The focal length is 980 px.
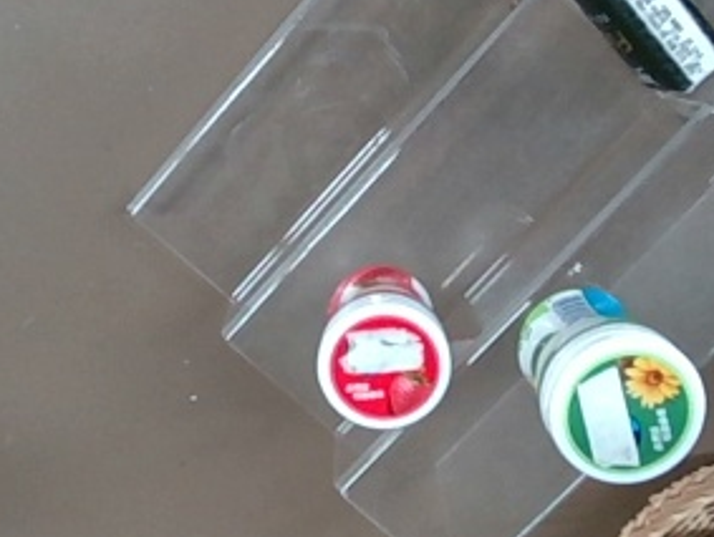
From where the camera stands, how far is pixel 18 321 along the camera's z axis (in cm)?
57.2

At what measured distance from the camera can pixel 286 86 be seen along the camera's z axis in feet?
1.781

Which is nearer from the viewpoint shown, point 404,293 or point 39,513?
point 404,293

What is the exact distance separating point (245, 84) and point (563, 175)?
0.185 metres

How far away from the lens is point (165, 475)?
59.1 cm

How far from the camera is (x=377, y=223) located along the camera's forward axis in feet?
1.831

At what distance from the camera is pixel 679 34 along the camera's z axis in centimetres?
39.8

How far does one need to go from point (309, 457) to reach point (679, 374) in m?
0.302

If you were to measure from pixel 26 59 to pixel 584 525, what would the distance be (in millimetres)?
428

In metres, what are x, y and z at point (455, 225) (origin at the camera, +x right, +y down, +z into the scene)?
(0.056, -0.024, 0.557)

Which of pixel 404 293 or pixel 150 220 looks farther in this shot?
pixel 150 220

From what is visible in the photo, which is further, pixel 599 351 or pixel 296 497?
pixel 296 497

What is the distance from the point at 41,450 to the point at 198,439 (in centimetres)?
9.7

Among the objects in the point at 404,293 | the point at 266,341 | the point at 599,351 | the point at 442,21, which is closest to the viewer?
the point at 599,351

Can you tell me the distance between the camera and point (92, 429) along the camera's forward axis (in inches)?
23.06

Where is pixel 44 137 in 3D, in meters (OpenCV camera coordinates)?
(-0.177, -0.074, 0.550)

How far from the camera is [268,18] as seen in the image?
21.09 inches

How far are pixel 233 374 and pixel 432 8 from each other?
23.9 centimetres

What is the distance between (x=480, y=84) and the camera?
1.775 feet

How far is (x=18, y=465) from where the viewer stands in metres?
0.591

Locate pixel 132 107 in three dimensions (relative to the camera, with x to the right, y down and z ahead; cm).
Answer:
(-12.6, -9.0, 54.6)

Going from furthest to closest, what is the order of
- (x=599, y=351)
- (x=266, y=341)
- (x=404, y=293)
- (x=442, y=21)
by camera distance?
(x=266, y=341) → (x=442, y=21) → (x=404, y=293) → (x=599, y=351)

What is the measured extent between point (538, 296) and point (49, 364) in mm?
310
